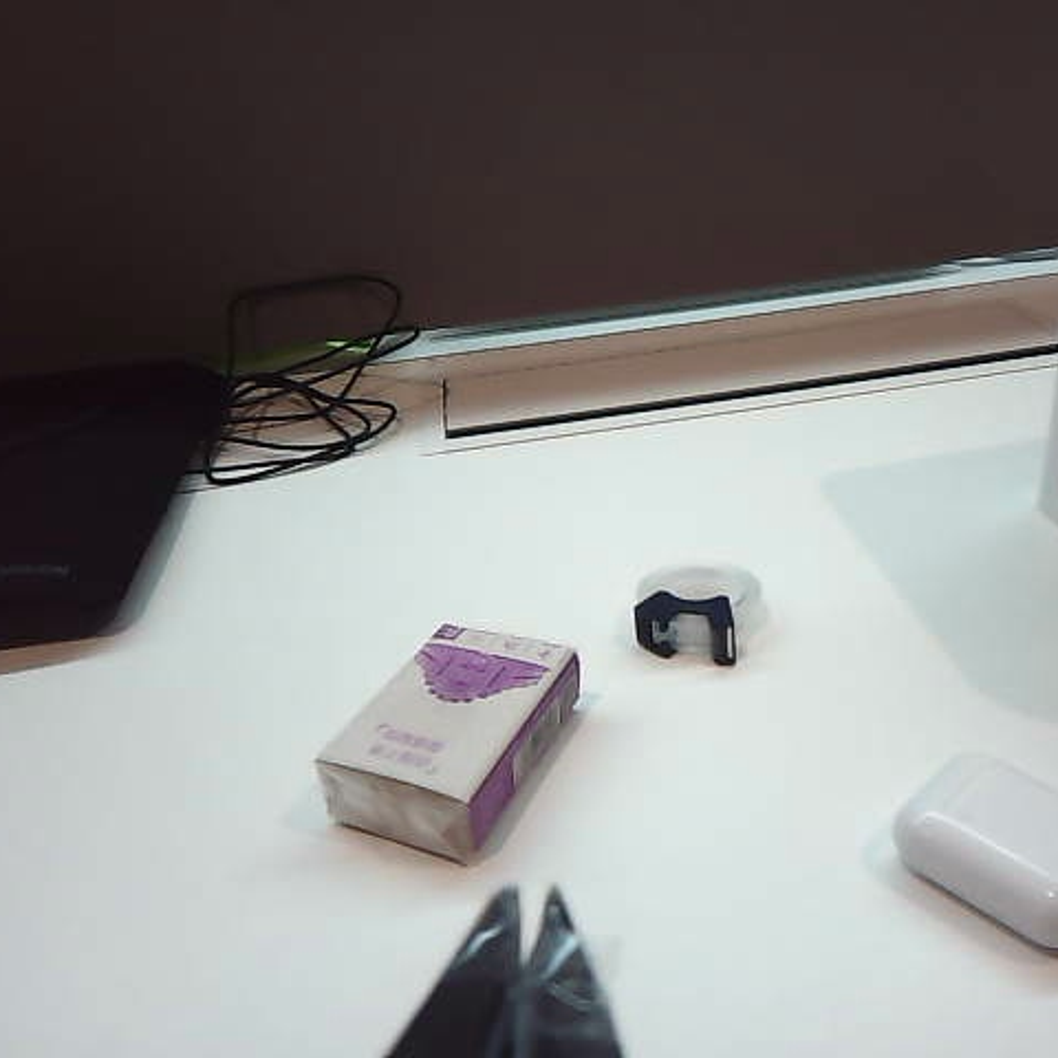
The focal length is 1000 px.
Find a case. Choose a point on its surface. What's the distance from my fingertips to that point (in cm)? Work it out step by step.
Where the fingertips would meet: at (528, 933), depth ≈ 9.5 cm
Case: at (1015, 851), depth ≈ 25.4 cm
Ahead = object depth - fingertip depth = 25.4 - 9.5 = 15.9 cm
Right of the fingertips ≈ 10.7 cm
Down from the fingertips ≈ 4.3 cm
Distance = √(ahead² + right² + down²) = √(15.9² + 10.7² + 4.3²) = 19.6 cm
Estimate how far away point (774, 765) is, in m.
0.317
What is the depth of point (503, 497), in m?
0.493
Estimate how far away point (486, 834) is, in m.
0.294
